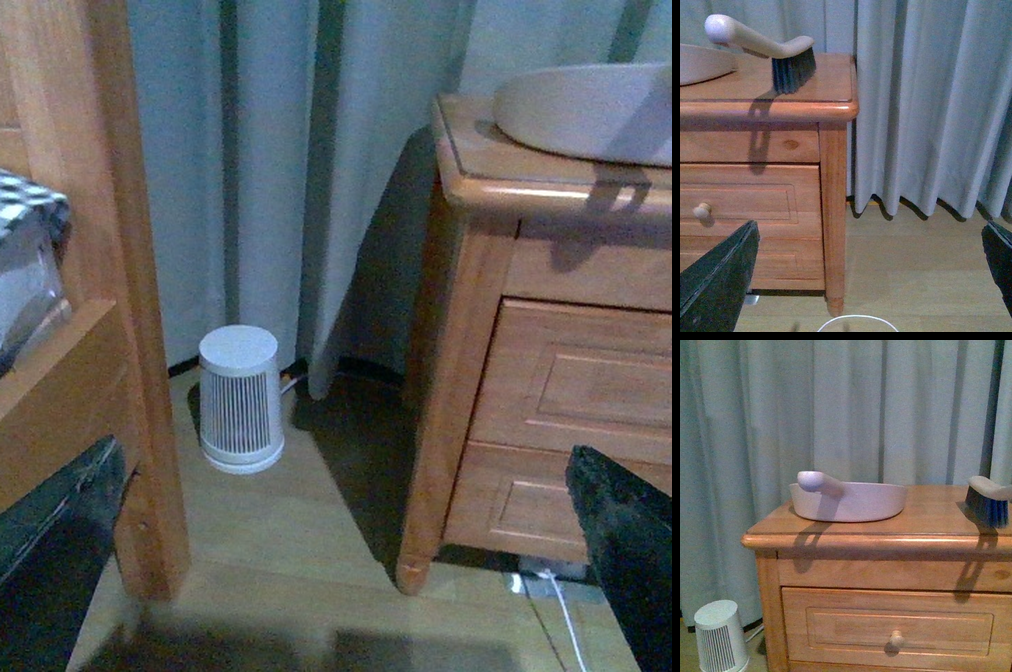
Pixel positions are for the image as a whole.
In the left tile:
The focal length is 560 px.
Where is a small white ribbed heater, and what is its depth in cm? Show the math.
Position in the image: (239, 398)
Endpoints: (241, 325), (241, 473)
Apparent span = 473 − 325 = 148 px
Real span ≈ 22.1 cm
Depth = focal length × real span ÷ apparent span = 560 × 22.1 ÷ 148 = 83.6 cm
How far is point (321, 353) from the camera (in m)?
0.883
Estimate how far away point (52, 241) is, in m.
0.398
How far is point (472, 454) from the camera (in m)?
0.522
